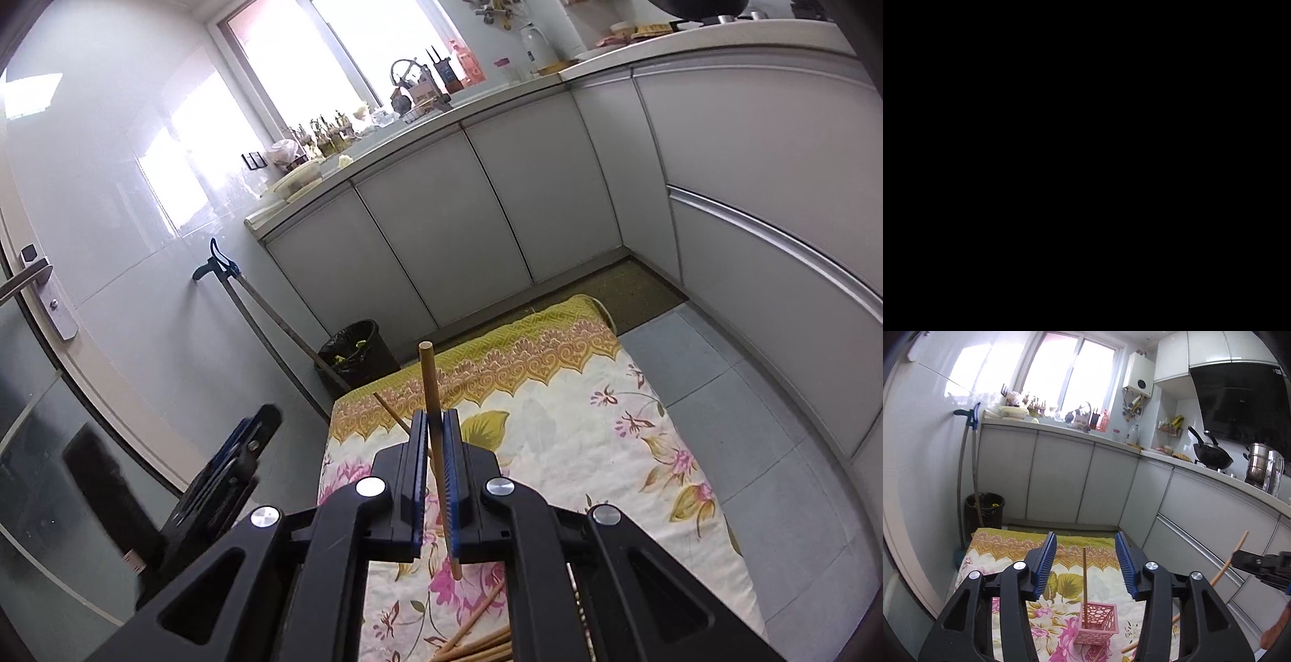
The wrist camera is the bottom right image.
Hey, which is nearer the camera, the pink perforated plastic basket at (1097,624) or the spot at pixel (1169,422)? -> pink perforated plastic basket at (1097,624)
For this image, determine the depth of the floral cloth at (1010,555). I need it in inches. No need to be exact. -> 18
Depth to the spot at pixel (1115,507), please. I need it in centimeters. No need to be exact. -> 132
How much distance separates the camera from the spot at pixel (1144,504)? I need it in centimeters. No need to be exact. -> 111
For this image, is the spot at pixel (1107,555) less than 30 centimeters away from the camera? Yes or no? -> no
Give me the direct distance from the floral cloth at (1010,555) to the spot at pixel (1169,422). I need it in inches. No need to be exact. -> 71
